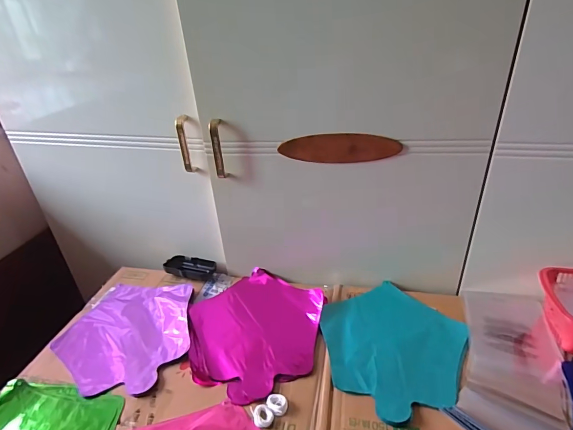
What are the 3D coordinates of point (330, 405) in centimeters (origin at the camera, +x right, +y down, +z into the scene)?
(6.1, 26.3, 49.6)

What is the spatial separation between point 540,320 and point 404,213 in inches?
11.20

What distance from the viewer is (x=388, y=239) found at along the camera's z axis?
0.722 meters

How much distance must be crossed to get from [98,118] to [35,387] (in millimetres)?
1366

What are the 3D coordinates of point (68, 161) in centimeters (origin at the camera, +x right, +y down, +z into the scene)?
(-51.0, -12.6, 84.4)

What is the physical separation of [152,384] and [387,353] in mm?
359

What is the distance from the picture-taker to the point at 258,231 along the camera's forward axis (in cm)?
71.1

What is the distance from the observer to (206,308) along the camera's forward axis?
68.0 centimetres

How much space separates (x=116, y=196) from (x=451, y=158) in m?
0.745

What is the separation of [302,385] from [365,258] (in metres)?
0.293

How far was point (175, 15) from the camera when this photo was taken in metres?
0.537

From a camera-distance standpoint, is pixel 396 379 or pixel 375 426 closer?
pixel 375 426

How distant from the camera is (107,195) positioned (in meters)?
0.872

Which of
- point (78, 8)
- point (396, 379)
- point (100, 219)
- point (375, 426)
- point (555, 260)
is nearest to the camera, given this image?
point (375, 426)

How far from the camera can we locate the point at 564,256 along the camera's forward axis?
75.6 cm

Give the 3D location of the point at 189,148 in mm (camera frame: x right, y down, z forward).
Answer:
(-173, -119, 644)

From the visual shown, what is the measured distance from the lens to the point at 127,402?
517 millimetres

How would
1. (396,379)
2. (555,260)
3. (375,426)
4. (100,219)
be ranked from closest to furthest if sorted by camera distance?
(375,426) → (396,379) → (555,260) → (100,219)

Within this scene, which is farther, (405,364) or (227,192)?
(227,192)

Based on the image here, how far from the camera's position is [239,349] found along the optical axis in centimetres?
58.3

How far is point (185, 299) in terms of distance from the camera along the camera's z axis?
0.673m

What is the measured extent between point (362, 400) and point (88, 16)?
6.011 ft

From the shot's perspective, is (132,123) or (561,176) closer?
(561,176)
